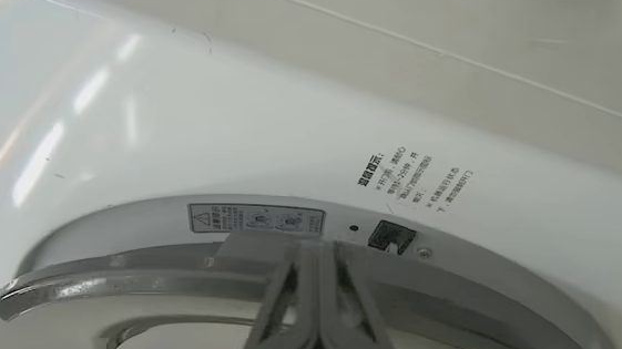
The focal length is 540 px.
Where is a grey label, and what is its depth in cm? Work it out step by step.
Pixel: (215, 217)
Opposite edges: (189, 217), (322, 221)
Size in the image = sqrt((322 - 189)**2 + (221 - 217)**2) = 133 px
Real size ~ 6.6 cm
Distance = focal length * real size / size in the image = 540 * 6.6 / 133 = 26.8 cm
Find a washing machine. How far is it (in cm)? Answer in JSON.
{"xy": [181, 27], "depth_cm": 21.1}
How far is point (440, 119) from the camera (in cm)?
21.8
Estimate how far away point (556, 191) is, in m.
0.232
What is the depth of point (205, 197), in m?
0.275
